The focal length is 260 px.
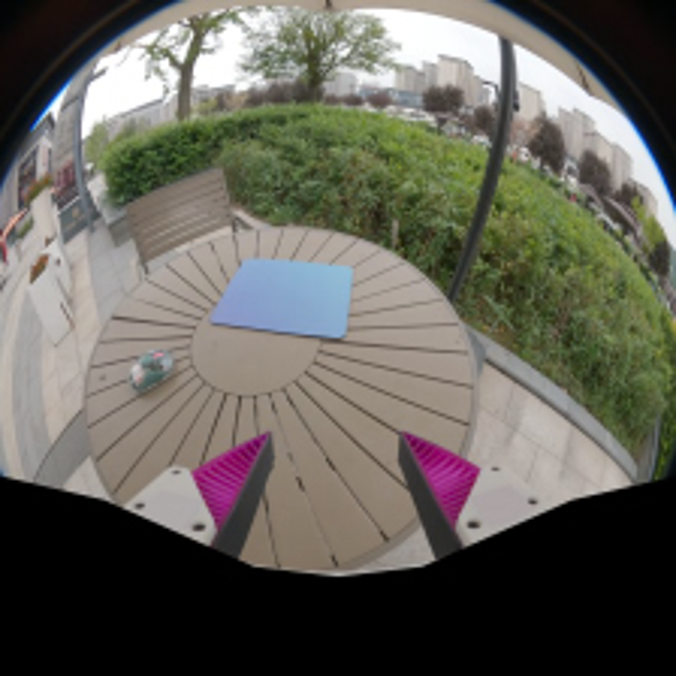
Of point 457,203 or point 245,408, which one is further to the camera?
point 457,203

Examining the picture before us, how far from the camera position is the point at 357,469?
1.052 feet

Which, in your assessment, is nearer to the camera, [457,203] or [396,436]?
[396,436]

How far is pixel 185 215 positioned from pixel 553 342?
218.9cm

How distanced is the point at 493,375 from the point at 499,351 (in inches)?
6.77

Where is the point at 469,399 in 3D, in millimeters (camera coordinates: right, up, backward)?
(217, -104, -392)

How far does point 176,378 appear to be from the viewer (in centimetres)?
38.2

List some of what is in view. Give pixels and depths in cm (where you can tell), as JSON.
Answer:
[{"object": "wooden chair", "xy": [188, 212], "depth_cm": 91.6}, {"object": "round wooden slatted table", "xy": [363, 408], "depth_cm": 37.8}, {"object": "small dark mouse", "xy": [152, 372], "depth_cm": 35.7}, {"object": "blue-purple mouse mat", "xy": [285, 297], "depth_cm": 51.5}, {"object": "green hedge", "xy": [454, 182]}]

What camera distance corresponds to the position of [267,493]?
11.42 inches

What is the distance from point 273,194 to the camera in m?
2.178

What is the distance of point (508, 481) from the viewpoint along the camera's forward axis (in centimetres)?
8.0

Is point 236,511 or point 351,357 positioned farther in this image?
point 351,357

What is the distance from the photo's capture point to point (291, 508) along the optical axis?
28.0 cm

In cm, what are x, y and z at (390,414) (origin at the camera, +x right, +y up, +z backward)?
(7.7, -11.5, -37.3)

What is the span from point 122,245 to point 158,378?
293.5 centimetres

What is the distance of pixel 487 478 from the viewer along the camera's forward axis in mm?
86

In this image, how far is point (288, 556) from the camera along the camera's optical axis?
0.234 meters

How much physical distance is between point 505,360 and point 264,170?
8.198 feet
